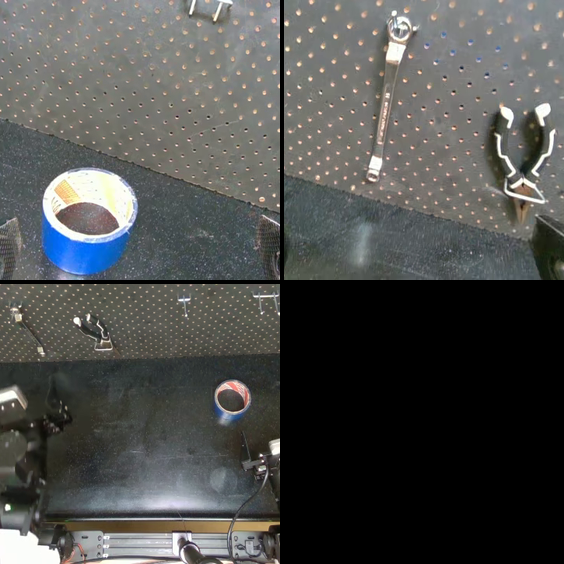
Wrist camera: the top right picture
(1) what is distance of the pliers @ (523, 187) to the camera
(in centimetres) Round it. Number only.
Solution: 30
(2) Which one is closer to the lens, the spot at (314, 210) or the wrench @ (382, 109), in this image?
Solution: wrench @ (382, 109)
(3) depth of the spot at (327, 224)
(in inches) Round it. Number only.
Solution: 12
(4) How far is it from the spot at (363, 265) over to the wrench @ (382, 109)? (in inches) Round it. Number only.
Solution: 7
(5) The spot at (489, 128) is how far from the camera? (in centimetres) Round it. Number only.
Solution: 28
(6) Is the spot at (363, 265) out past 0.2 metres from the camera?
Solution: Yes
